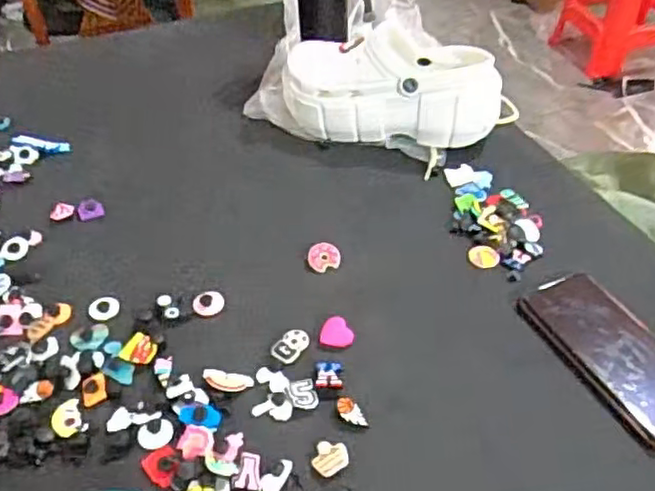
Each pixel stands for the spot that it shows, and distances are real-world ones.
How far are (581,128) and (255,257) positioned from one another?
198.2cm

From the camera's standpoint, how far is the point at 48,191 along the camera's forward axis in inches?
27.24

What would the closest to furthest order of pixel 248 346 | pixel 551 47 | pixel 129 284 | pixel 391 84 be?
1. pixel 248 346
2. pixel 129 284
3. pixel 391 84
4. pixel 551 47

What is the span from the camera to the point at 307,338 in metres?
0.530

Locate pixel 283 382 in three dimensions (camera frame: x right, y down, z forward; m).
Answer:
(-0.034, 0.106, 0.500)

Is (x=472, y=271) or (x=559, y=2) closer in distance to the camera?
(x=472, y=271)

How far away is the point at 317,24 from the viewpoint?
828 mm

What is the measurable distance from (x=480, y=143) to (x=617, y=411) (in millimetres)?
355

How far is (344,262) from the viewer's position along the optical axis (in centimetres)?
60.4

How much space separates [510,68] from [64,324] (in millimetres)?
2253

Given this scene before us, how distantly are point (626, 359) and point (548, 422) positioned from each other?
0.082 metres

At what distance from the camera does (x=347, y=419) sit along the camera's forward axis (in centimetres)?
47.3

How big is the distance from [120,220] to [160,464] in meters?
0.288

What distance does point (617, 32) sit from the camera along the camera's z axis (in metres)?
2.344

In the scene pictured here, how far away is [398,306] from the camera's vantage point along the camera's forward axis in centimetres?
57.0

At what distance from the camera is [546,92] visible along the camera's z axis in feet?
7.882

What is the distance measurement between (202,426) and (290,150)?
37.4 cm

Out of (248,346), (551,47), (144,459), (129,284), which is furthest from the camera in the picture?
(551,47)

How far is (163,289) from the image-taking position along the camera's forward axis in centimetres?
58.6

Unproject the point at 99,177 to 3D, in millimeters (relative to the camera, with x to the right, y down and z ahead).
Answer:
(-248, -74, 710)

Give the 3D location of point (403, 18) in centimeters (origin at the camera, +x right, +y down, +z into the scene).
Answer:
(11.1, -33.2, 95.2)

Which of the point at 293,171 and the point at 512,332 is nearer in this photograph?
the point at 512,332

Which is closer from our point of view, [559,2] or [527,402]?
[527,402]
